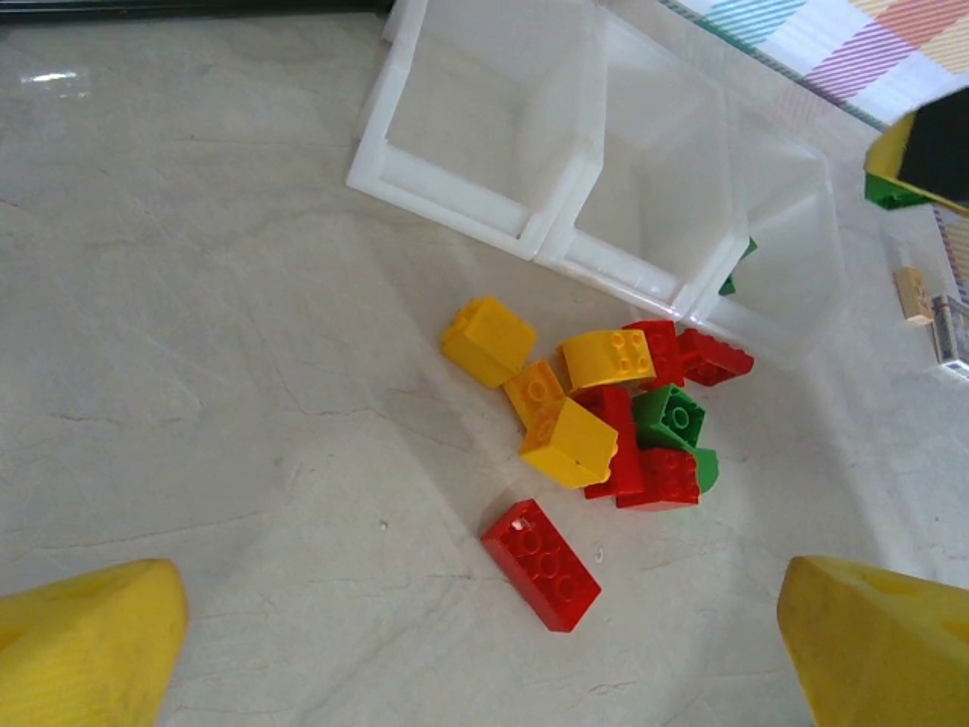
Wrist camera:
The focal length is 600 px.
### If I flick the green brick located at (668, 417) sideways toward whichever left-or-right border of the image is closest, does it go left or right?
right

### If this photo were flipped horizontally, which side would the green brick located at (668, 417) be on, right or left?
left

